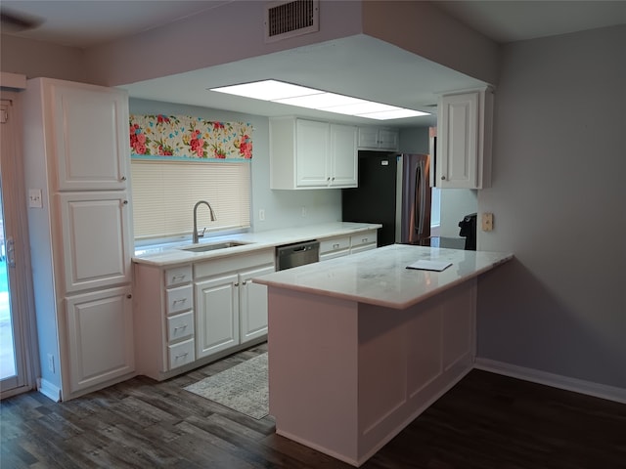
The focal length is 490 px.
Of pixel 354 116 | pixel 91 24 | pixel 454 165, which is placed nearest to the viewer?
pixel 91 24

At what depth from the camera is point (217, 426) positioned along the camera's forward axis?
2.88 metres

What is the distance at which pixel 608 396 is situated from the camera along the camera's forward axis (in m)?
3.23

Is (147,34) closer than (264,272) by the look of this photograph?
Yes

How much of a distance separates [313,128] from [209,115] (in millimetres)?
1155

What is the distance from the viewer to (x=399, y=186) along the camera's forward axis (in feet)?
18.1

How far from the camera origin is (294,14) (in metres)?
2.35

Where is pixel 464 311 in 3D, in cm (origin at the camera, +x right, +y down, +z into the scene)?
(111, 56, 357)

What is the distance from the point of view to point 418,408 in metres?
3.00

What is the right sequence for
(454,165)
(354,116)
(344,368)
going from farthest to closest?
1. (354,116)
2. (454,165)
3. (344,368)

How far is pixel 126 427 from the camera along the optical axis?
288 cm

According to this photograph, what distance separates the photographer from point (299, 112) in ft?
15.3

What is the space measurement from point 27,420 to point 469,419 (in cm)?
269

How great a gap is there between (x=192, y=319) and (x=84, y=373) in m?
0.79

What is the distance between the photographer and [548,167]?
337cm

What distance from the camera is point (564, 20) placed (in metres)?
2.93

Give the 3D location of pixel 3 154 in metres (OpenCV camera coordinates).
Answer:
(-2.03, -0.52, 3.20)

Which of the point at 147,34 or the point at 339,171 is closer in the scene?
the point at 147,34

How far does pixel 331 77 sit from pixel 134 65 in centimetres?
130

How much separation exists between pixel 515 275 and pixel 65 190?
124 inches

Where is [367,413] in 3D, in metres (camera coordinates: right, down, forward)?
(0.28, 0.93, 2.54)

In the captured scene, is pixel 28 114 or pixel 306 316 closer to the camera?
pixel 306 316

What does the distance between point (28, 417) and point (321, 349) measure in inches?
75.8
